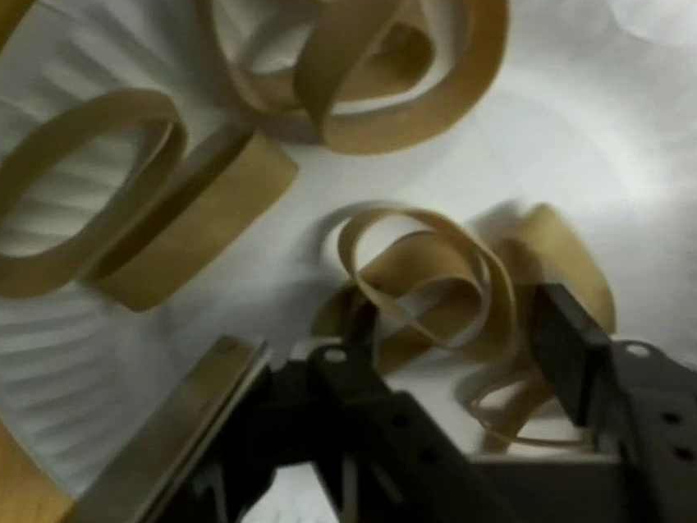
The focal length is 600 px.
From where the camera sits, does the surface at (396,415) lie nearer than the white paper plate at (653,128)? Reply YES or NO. YES
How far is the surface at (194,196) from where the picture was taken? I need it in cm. 13.5 cm
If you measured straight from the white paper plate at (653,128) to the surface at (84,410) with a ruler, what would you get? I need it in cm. 16.9 cm
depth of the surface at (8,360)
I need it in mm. 161 mm
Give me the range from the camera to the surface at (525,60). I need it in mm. 129 mm
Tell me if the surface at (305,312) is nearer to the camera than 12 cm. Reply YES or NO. NO
